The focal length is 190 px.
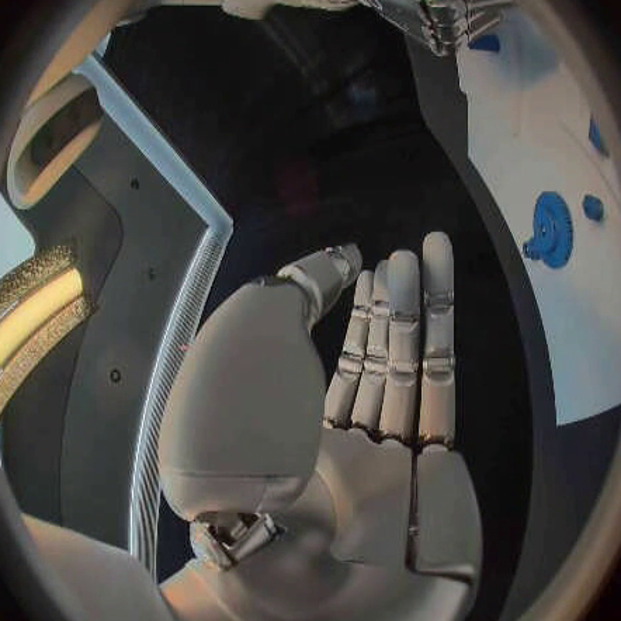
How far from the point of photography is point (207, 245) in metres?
1.577

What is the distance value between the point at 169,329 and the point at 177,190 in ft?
3.490

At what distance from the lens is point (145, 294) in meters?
1.146

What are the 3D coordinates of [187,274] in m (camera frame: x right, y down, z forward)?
(-1.074, -0.256, 1.447)

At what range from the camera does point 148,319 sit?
1.145 metres

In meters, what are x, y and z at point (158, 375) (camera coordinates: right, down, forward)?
(-1.155, 0.391, 1.130)

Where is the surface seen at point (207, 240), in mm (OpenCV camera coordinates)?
(-968, -527, 1586)

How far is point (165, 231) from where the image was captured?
1310mm

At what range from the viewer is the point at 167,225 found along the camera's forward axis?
4.377 feet

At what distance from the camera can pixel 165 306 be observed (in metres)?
1.265

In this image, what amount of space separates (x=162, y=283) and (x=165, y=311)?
0.188 metres

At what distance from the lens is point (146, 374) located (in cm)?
108.8

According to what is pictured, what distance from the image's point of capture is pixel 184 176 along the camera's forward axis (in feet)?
4.769

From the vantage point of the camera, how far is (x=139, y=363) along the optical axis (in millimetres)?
1056

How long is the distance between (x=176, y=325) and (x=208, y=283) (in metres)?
0.404
